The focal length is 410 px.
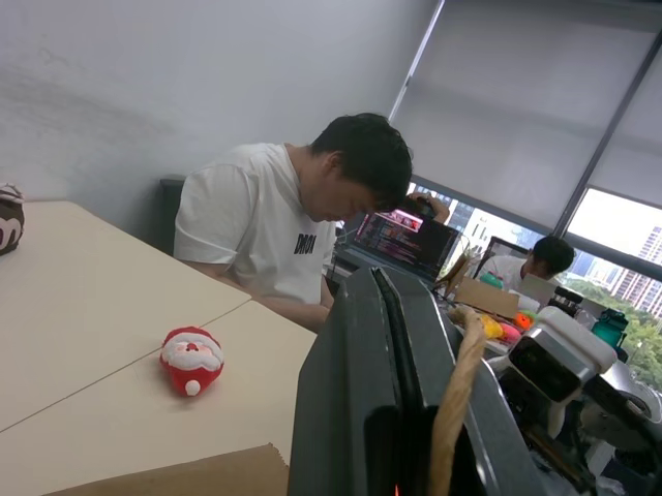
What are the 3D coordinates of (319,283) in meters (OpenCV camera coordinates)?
(-0.017, 0.088, 1.056)

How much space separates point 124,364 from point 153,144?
681 mm

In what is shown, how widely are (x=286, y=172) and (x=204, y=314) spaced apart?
44.0 cm

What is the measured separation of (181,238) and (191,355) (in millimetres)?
501

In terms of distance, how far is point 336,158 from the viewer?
2.765ft

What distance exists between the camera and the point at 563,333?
0.856 feet

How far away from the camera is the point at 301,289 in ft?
3.27

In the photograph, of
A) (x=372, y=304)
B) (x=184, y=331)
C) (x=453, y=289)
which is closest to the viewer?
(x=372, y=304)

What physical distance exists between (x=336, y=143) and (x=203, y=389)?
1.955 feet

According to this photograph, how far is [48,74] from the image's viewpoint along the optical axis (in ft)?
2.17

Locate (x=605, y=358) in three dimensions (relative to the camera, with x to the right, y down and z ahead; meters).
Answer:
(0.177, 0.069, 0.252)

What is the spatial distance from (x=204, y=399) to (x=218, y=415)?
0.083ft

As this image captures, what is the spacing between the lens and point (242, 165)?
875 millimetres

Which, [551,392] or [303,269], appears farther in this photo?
[303,269]

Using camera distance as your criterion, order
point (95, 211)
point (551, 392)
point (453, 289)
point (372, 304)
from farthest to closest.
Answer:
point (453, 289) > point (95, 211) > point (551, 392) > point (372, 304)

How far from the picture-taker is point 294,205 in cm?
93.0

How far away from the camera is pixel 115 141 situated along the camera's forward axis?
83.9cm

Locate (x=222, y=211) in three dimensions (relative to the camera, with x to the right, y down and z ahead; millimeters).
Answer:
(-218, -82, 865)

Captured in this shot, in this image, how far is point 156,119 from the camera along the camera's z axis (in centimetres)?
92.2

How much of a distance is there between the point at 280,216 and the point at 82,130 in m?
0.41

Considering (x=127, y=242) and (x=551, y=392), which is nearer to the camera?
(x=551, y=392)

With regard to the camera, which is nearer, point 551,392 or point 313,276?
point 551,392

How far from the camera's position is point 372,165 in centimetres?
82.2
